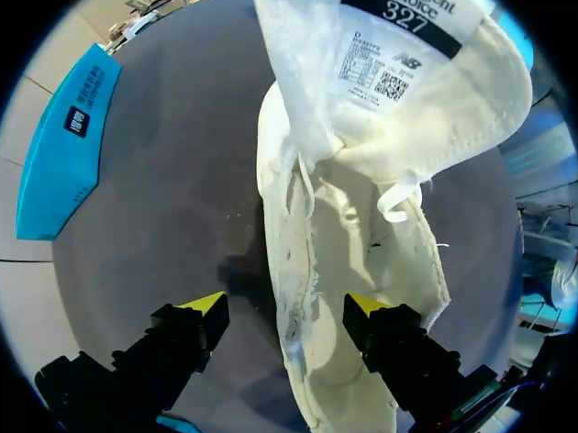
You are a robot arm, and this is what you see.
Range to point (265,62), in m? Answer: 0.195 m
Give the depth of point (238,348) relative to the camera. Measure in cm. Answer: 15.6 cm
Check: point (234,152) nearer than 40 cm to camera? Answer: Yes
